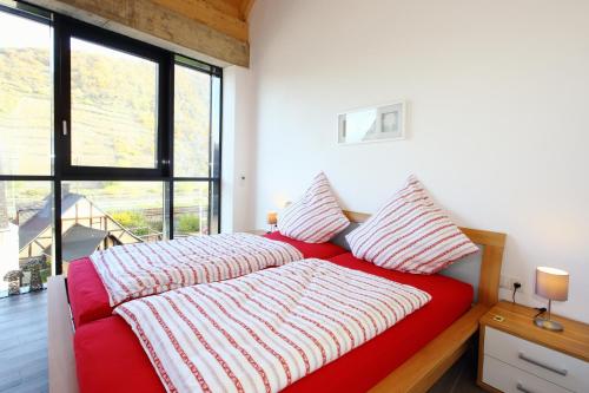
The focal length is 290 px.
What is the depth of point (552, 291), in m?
1.525
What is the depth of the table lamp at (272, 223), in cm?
339.3
